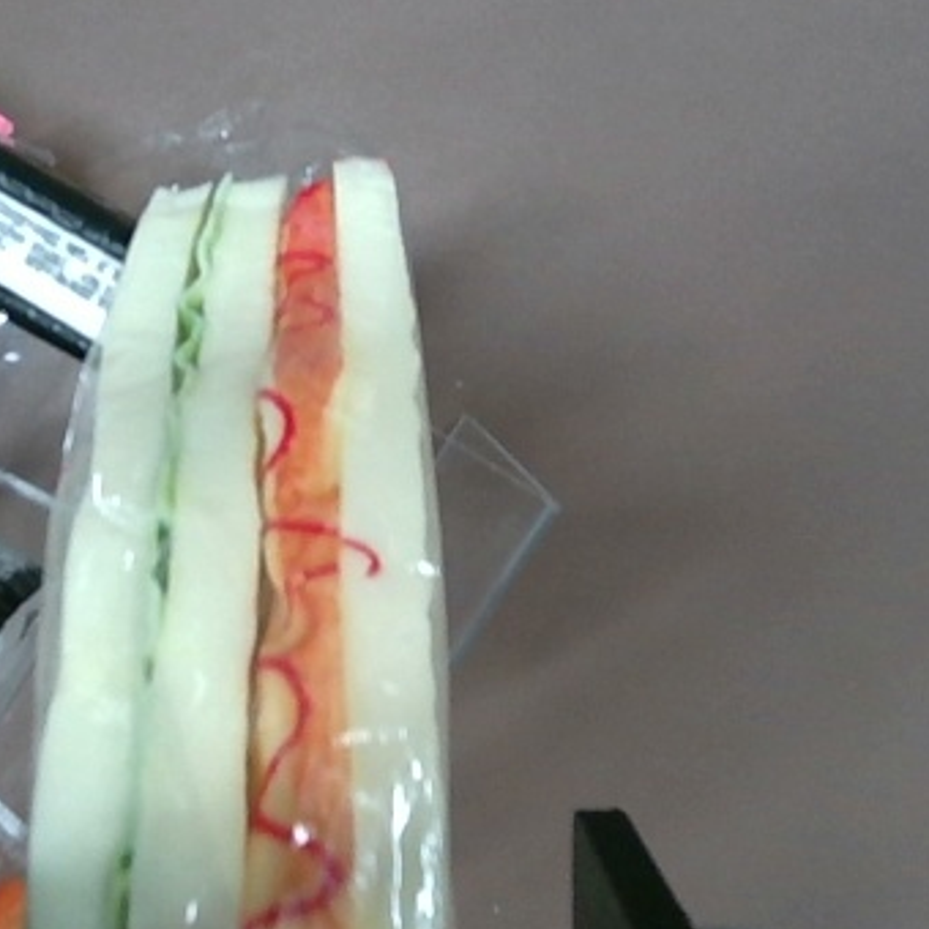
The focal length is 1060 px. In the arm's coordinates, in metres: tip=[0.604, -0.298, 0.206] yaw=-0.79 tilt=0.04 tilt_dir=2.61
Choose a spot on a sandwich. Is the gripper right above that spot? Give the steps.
Sandwich: at (252, 627)
Spot straight below the gripper: (279, 824)
Gap right in the picture ~ -0.002 m
Gap up in the picture ~ 0.033 m
Picture right, in the arm's axes = (cos(yaw), sin(yaw)) = (cos(-0.79), sin(-0.79)) = (0.704, -0.710)
Picture up, in the arm's axes = (-sin(yaw), cos(yaw)) = (0.710, 0.704)
Move = gap right * picture right + gap up * picture up = -0.002 * (0.704, -0.710) + 0.033 * (0.710, 0.704) = (0.022, 0.025) m
Goal = tip + move = (0.604, -0.298) + (0.022, 0.025) = (0.626, -0.273) m
Distance to move = sqrt(0.022**2 + 0.025**2) = 0.033 m
Lined up (within 0.02 m)? 0.033 >= 0.02, so no
